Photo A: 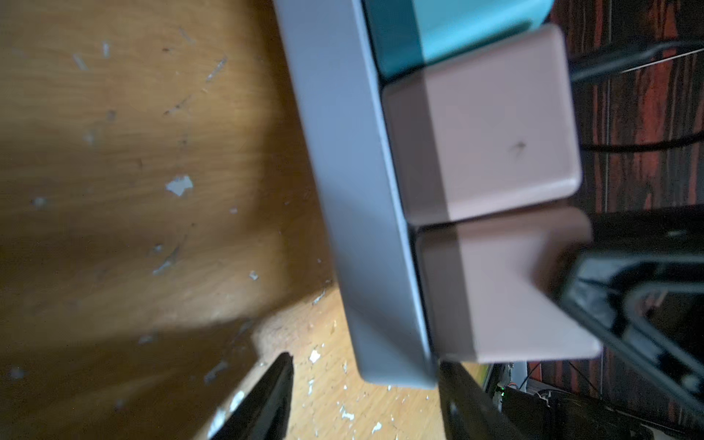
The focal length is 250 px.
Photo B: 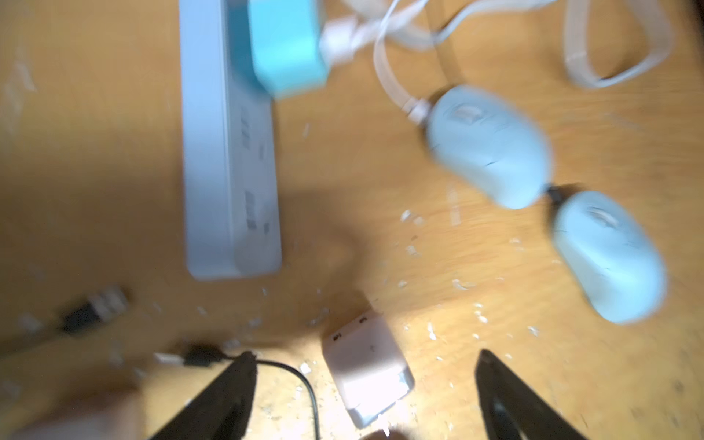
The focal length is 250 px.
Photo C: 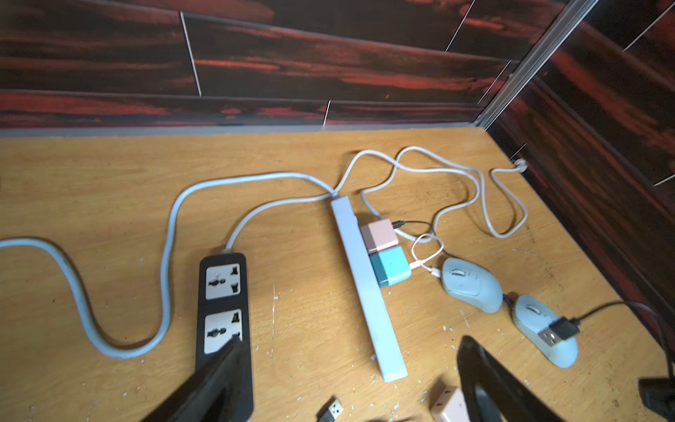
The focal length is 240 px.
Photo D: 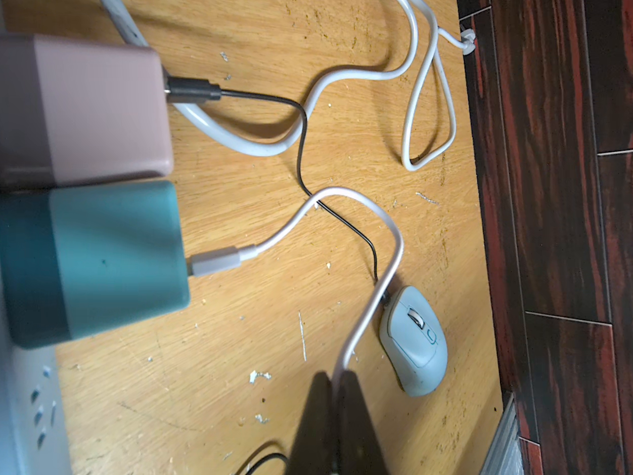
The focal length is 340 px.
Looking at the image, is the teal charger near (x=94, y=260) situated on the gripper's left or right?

left

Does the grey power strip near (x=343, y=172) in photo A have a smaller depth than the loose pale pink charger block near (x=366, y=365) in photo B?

Yes.

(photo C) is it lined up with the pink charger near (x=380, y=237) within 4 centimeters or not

No.

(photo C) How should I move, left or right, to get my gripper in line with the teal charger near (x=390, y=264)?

right

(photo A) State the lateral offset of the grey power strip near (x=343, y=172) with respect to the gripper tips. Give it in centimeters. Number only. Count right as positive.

-0.5

